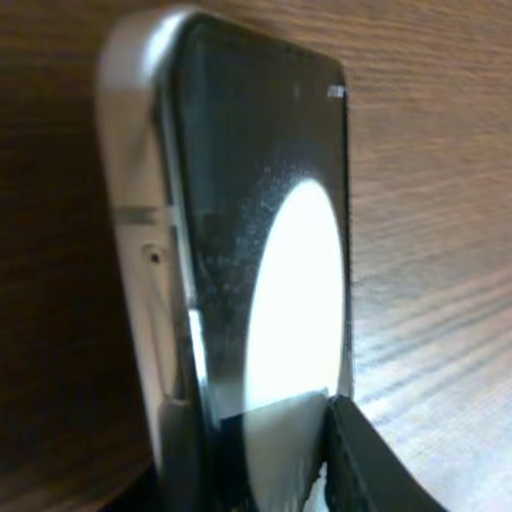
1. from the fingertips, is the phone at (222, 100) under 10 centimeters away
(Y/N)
Y
